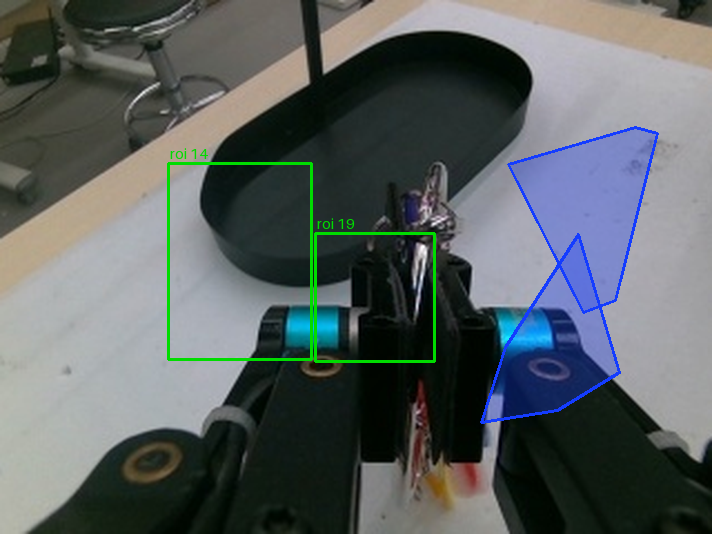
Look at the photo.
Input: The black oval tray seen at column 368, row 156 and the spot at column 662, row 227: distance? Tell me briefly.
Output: approx 213 millimeters
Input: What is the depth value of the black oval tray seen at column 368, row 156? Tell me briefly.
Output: Somewhere near 382 millimeters.
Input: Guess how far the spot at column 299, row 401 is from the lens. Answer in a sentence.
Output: I'd say 64 millimeters.
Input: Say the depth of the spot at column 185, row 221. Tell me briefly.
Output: 358 millimeters, roughly.
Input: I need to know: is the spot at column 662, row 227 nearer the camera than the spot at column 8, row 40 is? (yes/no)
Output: Yes
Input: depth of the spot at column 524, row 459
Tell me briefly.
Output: Close to 71 millimeters.
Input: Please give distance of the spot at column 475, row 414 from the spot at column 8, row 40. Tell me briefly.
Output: Around 2675 millimeters.
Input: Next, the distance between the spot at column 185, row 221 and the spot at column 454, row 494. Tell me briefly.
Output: Around 259 millimeters, point to point.
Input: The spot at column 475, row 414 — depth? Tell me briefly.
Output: Close to 83 millimeters.
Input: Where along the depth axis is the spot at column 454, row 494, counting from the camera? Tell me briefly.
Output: Roughly 226 millimeters.
